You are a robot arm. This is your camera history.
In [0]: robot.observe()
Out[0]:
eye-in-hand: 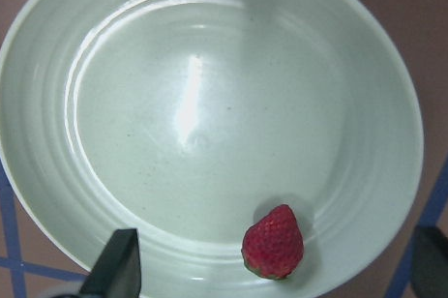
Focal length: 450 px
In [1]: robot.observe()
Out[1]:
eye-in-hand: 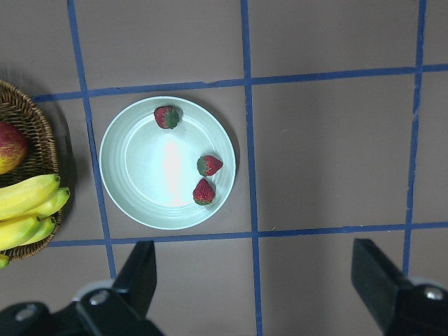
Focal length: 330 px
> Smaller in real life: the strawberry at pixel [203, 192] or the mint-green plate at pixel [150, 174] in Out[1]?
The strawberry.
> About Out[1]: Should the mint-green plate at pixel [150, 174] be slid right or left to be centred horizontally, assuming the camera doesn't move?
Right.
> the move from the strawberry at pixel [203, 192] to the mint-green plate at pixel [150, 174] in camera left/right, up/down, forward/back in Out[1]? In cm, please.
Left: 8.2 cm, up: 2.6 cm and forward: 2.0 cm.
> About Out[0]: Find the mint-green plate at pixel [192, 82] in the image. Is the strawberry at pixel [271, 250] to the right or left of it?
Right.
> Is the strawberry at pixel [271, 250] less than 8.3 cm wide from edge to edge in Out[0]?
Yep.
